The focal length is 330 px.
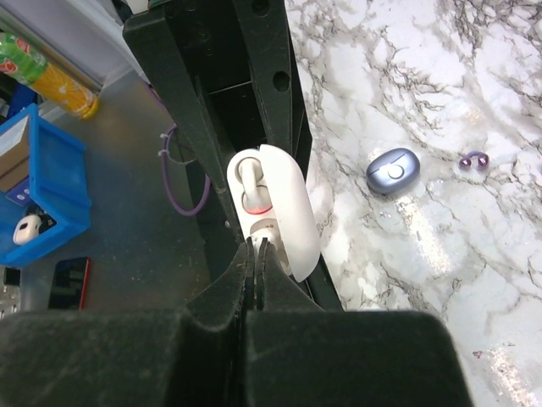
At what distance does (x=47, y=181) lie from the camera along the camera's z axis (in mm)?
525

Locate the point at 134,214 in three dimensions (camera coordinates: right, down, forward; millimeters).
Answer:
(-233, 16, 555)

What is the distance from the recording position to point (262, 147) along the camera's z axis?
0.149m

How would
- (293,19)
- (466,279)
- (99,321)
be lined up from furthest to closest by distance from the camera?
(293,19) > (466,279) > (99,321)

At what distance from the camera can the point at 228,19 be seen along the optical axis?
0.511 feet

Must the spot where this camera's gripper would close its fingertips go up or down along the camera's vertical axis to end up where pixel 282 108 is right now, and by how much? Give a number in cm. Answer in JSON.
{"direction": "up", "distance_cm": 6.6}

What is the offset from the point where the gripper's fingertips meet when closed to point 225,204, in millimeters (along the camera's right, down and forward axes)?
(-18, -20, 21)

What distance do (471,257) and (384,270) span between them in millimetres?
91

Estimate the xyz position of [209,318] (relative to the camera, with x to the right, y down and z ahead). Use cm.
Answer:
(-1.3, 2.4, 7.0)

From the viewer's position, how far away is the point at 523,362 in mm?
310

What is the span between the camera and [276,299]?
83 mm

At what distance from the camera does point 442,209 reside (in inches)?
15.08

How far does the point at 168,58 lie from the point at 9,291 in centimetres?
65.1

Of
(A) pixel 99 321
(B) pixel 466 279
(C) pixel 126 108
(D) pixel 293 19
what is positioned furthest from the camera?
(C) pixel 126 108

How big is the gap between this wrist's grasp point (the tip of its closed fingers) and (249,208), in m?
0.022

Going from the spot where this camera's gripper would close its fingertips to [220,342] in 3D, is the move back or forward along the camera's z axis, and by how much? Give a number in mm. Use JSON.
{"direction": "back", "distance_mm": 103}

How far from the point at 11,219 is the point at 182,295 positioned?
0.408 meters

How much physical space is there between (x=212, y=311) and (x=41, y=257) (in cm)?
67.6

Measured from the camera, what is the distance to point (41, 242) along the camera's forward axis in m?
0.546

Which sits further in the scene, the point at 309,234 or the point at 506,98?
the point at 506,98

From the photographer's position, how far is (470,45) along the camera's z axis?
43.9 cm

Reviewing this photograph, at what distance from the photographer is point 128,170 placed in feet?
1.959

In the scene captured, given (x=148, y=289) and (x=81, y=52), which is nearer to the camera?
(x=148, y=289)

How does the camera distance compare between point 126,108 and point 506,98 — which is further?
point 126,108

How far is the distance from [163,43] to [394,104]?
1.239ft

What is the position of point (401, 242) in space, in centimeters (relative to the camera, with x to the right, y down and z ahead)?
(15.0, 4.4, 38.7)

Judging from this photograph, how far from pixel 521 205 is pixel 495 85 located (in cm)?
15.9
